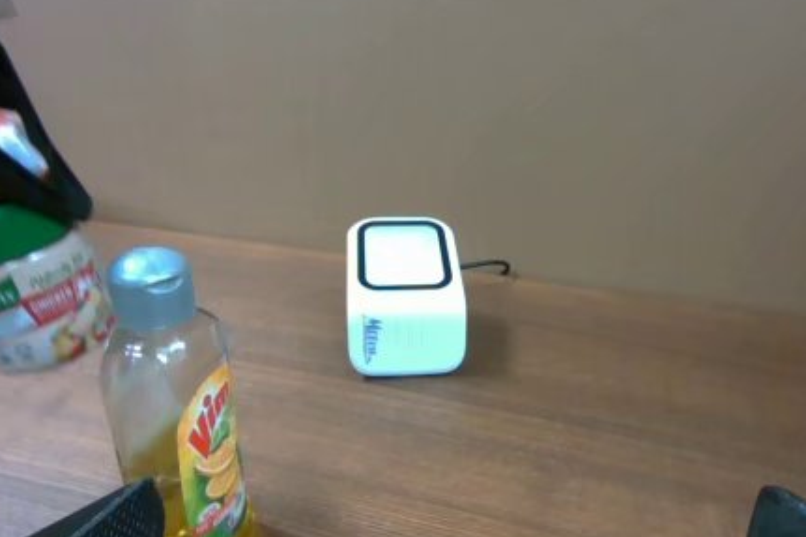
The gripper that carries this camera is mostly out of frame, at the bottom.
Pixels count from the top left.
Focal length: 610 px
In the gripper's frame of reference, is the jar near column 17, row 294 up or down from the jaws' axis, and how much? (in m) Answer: It's 0.040m down in the gripper's frame.
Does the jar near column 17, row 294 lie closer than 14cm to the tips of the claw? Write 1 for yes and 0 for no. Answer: 0
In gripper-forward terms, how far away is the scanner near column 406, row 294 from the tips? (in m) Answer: 0.339m in the pointing direction.
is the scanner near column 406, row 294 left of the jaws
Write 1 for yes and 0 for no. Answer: 1
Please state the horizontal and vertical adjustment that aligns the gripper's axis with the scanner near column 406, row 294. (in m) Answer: Move the gripper 0.039m left and 0.118m down.
